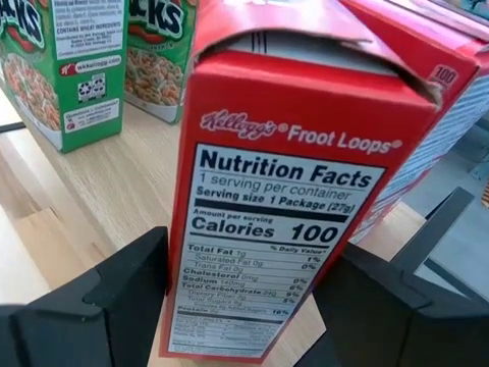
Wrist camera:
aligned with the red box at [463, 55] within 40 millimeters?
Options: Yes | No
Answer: No
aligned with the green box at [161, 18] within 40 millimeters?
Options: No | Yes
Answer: No
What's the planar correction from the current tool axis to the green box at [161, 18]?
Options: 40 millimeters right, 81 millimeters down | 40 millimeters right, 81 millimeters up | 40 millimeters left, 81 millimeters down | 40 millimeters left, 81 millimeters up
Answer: 40 millimeters left, 81 millimeters up
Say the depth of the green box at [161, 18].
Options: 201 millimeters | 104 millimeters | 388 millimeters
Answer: 201 millimeters
